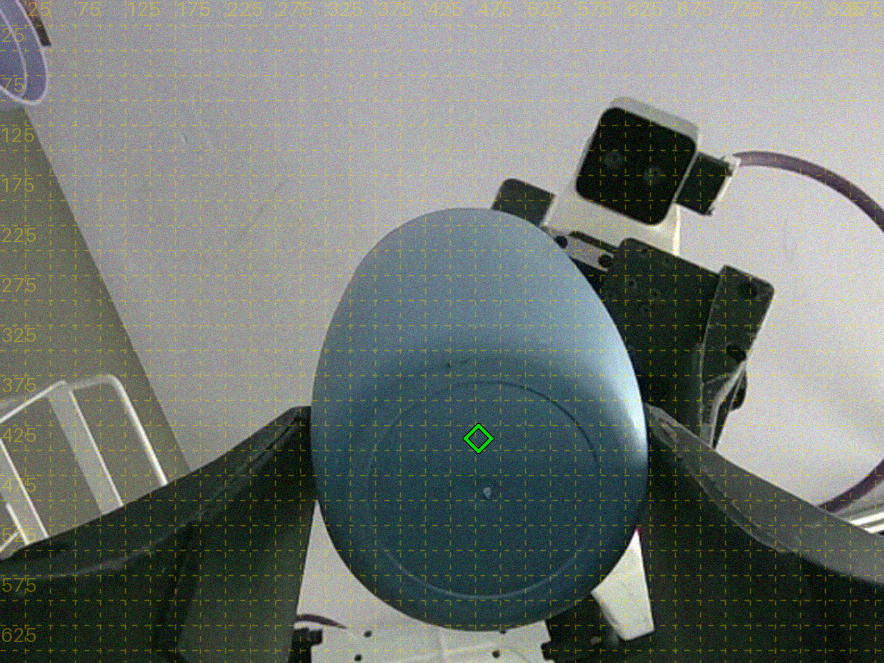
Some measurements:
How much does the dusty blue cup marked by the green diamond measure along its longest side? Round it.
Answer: 3 inches
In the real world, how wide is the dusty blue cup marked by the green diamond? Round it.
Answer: 2 inches
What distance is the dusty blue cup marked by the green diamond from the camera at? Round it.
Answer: 4 inches
